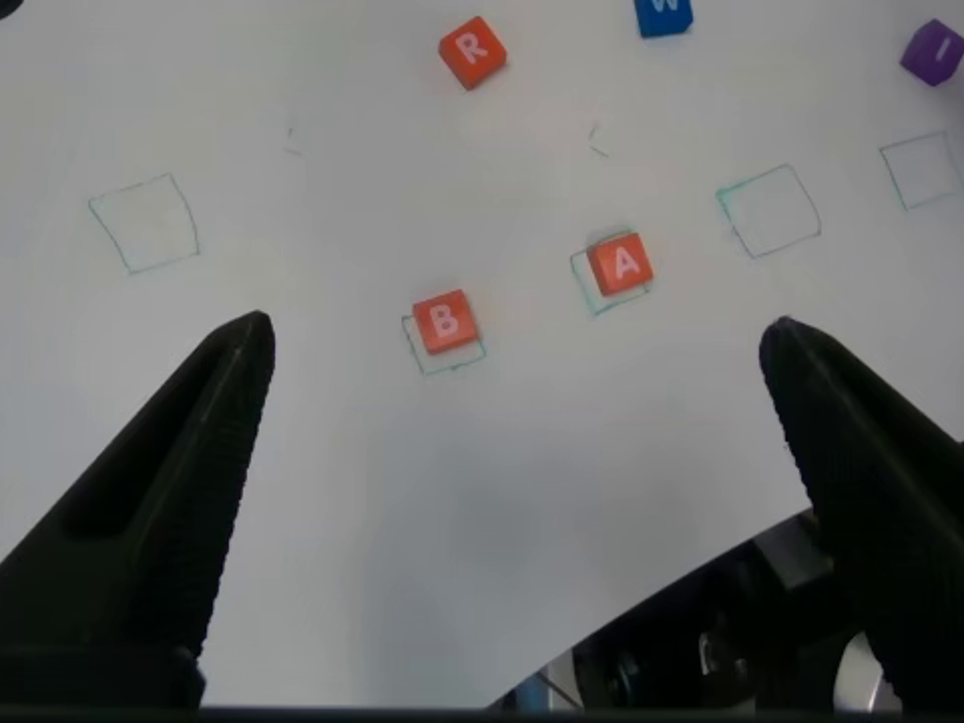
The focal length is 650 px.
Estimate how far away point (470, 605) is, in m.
0.38
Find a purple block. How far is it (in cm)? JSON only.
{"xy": [936, 51], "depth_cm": 42.2}
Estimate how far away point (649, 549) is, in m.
0.39
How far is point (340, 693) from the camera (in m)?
0.37
